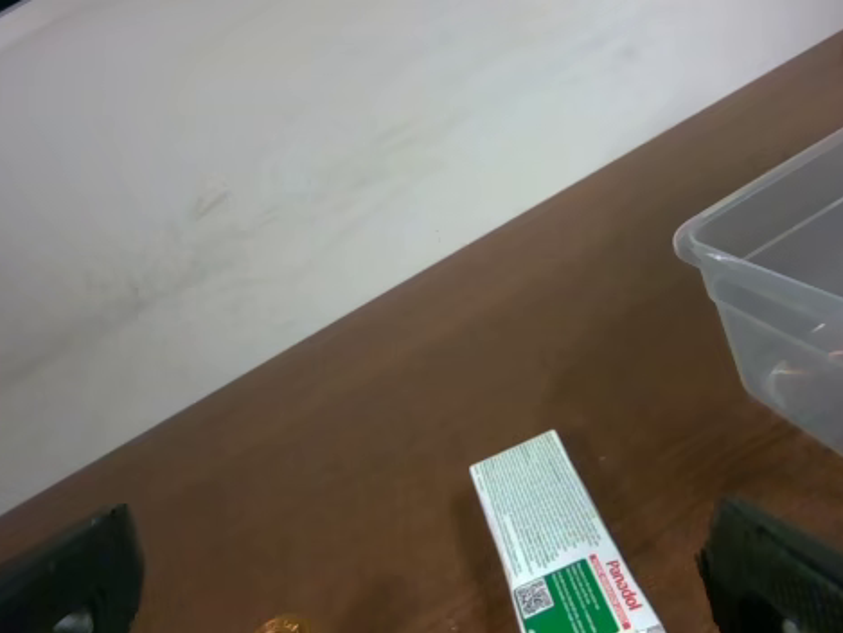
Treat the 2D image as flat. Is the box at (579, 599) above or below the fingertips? below
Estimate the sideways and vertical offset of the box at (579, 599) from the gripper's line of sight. right by 6.1 cm, down by 12.6 cm
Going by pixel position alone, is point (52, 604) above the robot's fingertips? no
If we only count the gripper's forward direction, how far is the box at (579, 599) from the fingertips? 8.8 cm
